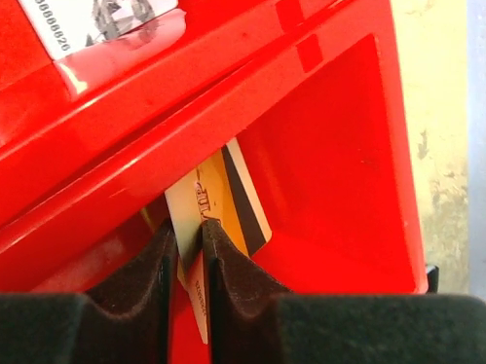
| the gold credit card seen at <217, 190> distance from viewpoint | 14.9 cm |
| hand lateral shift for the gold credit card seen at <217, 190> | right: 1.1 cm |
